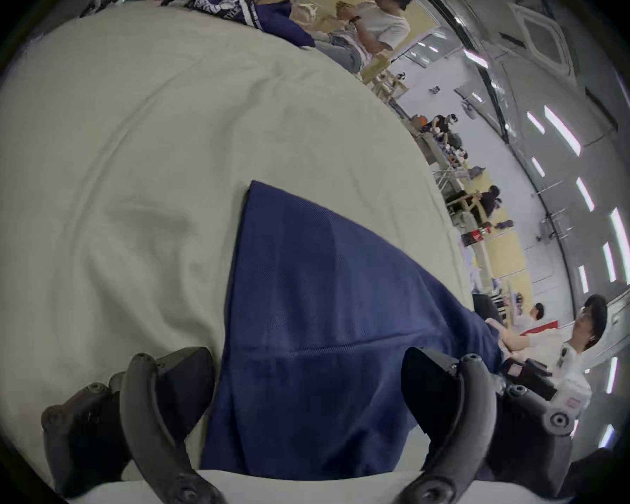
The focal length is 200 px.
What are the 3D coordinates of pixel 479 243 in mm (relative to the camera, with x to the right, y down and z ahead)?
(2316, -129, 2182)

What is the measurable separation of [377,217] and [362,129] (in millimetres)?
215

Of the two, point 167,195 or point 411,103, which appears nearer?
point 167,195

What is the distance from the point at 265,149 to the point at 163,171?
8.6cm

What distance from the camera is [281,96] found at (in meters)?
0.198

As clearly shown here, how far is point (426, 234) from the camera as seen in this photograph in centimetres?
34.3

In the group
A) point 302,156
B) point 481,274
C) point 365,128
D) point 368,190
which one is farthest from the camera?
point 481,274

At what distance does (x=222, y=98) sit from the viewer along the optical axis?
0.468 feet

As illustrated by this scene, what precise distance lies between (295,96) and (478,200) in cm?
386.2

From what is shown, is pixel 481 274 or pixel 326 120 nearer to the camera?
pixel 326 120

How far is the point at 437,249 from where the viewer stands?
1.195ft

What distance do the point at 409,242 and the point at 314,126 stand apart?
204 millimetres

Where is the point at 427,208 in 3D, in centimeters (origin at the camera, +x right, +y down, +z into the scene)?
(26.3, -10.2, 41.5)

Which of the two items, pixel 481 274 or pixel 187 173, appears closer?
pixel 187 173

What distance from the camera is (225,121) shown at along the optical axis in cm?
13.6

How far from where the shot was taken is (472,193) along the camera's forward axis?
9.156ft

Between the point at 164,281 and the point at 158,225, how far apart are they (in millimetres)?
32

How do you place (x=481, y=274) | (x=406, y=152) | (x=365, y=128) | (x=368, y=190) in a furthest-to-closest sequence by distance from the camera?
(x=481, y=274)
(x=406, y=152)
(x=365, y=128)
(x=368, y=190)

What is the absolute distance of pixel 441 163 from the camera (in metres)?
2.990

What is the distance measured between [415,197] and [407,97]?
8.002 m

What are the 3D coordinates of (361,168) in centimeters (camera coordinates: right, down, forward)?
(6.2, -11.1, 24.8)

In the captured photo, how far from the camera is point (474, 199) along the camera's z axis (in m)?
2.759

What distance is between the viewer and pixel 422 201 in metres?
0.411
